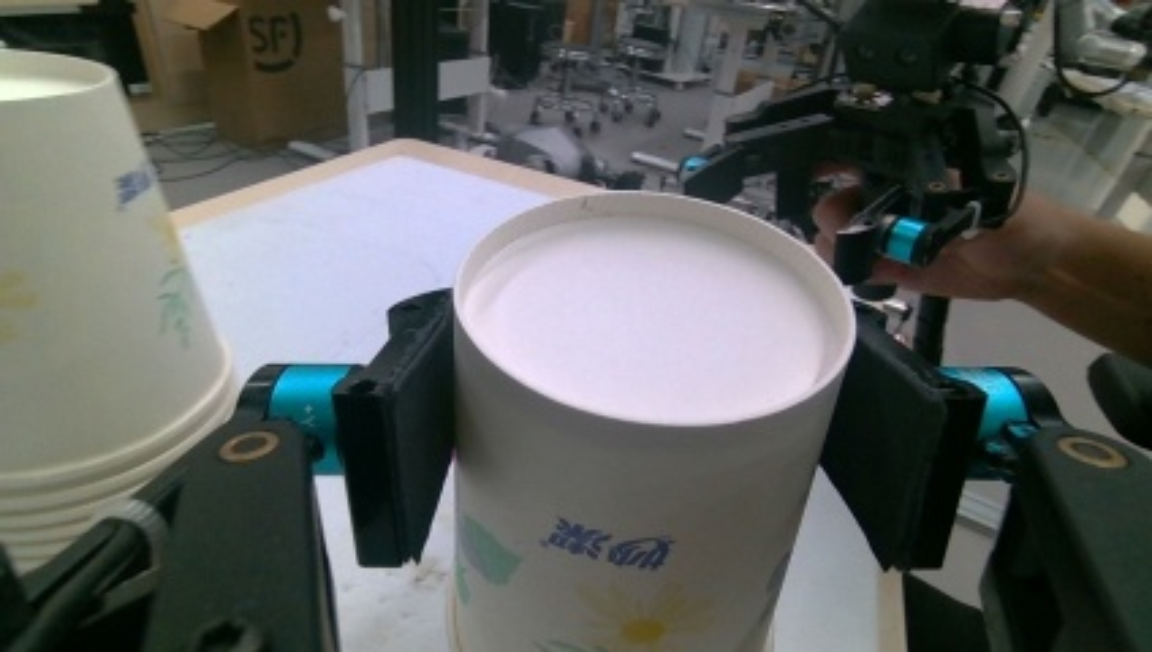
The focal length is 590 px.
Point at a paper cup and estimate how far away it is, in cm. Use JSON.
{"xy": [658, 327], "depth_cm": 8.7}
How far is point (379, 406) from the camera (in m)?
0.072
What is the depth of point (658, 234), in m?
0.109
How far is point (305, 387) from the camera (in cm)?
8.2
